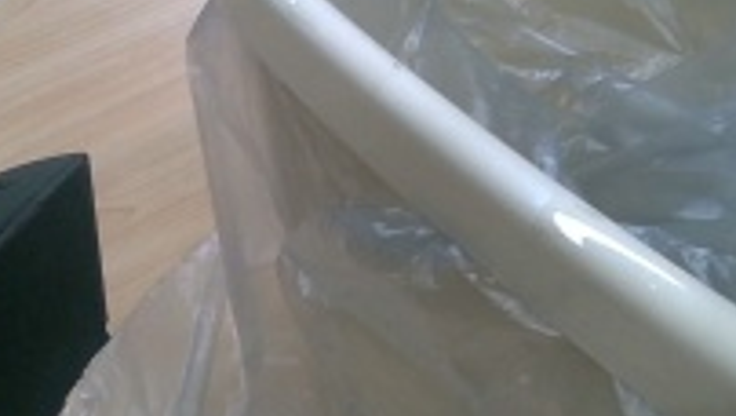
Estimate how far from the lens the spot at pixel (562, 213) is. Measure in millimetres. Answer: about 102 mm
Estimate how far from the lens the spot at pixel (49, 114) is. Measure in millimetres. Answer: about 352 mm
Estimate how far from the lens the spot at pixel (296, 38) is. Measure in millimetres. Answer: about 145 mm
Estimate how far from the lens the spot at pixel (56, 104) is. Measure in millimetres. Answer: about 357 mm
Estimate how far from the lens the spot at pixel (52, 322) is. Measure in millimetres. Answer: about 85 mm
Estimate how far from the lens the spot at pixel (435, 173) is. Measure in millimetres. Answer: about 119 mm
